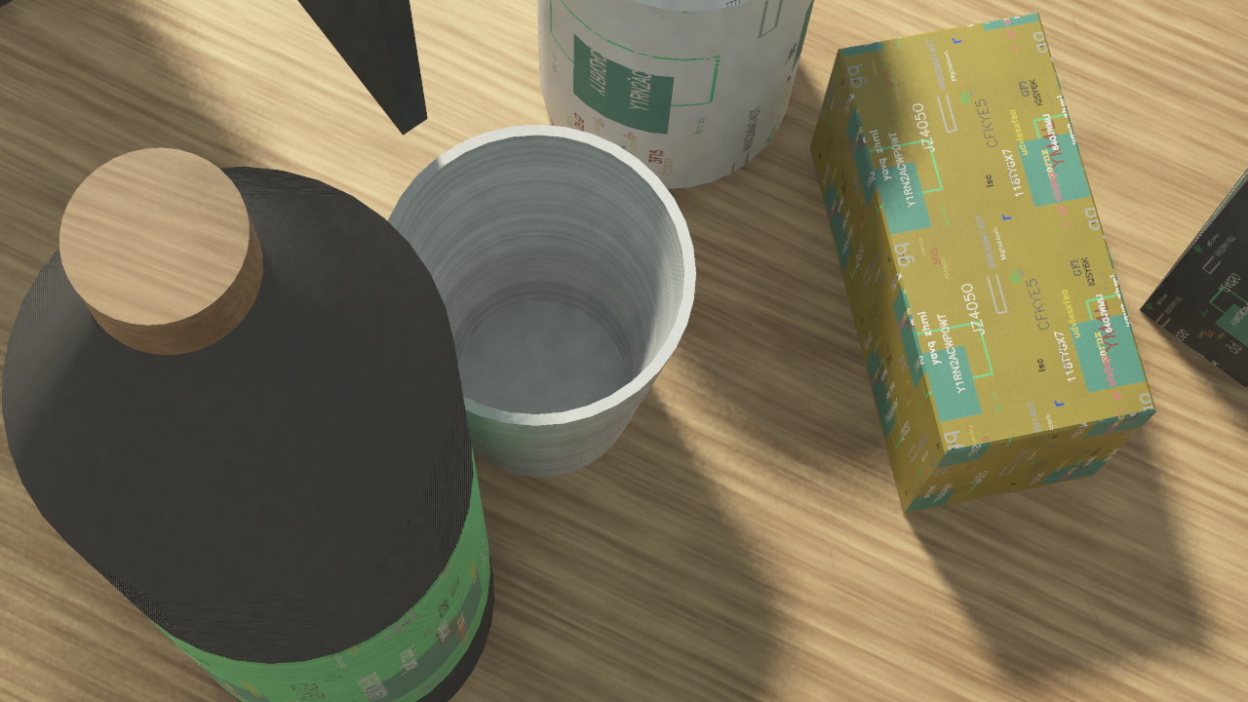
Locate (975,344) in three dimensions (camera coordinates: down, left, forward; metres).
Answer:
(-0.002, -0.097, 0.579)

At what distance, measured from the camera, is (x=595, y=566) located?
24.94 inches

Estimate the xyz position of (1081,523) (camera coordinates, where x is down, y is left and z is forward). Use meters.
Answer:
(0.053, -0.141, 0.642)

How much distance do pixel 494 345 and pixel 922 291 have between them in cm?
14.1

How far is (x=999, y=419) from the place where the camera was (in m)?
0.572

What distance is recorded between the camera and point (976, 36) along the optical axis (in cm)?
60.7

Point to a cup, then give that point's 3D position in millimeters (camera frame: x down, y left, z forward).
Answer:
[551,287], at (-20, 22, 644)

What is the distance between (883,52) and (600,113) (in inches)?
3.38

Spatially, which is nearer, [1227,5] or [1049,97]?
[1049,97]

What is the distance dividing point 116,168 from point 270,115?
1.129 ft

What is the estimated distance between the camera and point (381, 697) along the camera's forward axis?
1.794 ft

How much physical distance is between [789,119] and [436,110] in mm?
114

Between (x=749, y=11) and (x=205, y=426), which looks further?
(x=749, y=11)

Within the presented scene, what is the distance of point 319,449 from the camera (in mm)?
376

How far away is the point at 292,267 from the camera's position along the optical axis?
0.363 metres

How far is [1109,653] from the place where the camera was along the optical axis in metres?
0.630

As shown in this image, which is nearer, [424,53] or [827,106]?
[827,106]

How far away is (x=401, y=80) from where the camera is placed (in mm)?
519
